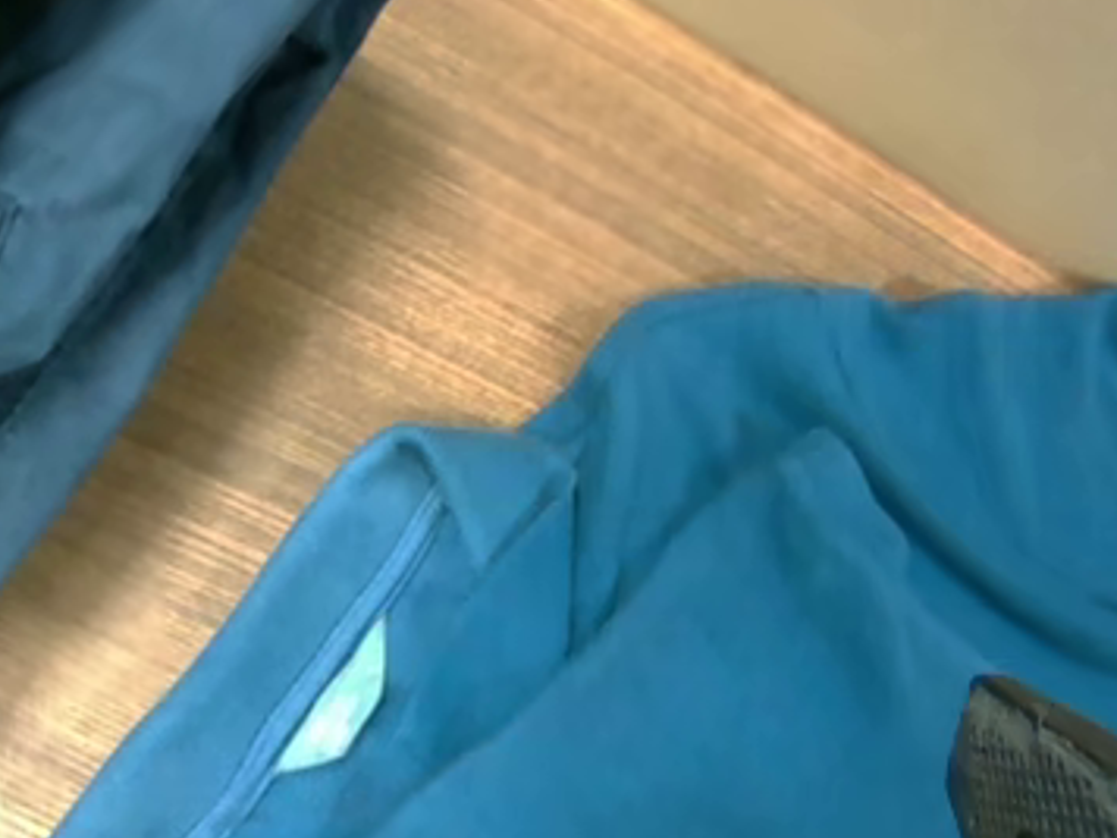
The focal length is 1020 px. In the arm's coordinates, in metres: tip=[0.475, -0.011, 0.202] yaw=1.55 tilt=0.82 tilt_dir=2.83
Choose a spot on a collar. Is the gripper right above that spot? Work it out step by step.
Collar: at (287, 623)
Going straight down, the gripper lands at: (243, 708)
Offset right in the image ≈ 0.011 m
Offset up in the image ≈ 0.023 m
Image right, in the arm's axes = (cos(yaw), sin(yaw)) = (cos(1.55), sin(1.55)) = (0.021, 1.000)
Image up, in the arm's axes = (-sin(yaw), cos(yaw)) = (-1.000, 0.021)
Move = offset right × image right + offset up × image up = 0.011 × (0.021, 1.000) + 0.023 × (-1.000, 0.021) = (-0.023, 0.011) m
New position = tip + move = (0.475, -0.011) + (-0.023, 0.011) = (0.452, 0.000) m
Length of the move = √((-0.023)² + 0.011²) = 0.025 m
Lined up (within 0.02 m)? 0.025 ≥ 0.02, so no
